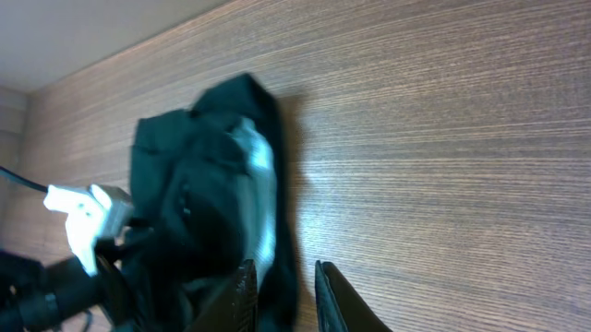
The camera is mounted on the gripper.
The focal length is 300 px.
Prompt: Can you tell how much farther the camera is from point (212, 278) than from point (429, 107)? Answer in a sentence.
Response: Along the optical axis, point (212, 278) is offset behind point (429, 107) by 7.3 centimetres.

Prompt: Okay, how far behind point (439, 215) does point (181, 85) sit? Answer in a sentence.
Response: The range offset of point (181, 85) beyond point (439, 215) is 20.5 centimetres.

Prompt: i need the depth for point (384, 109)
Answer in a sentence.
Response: In this image, the depth of point (384, 109) is roughly 27.1 centimetres.

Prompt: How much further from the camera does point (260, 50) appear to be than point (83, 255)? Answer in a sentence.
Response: The depth of point (260, 50) minus the depth of point (83, 255) comes out to 9.3 centimetres.

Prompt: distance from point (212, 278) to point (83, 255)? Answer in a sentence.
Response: As the crow flies, point (212, 278) to point (83, 255) is 12.4 centimetres.

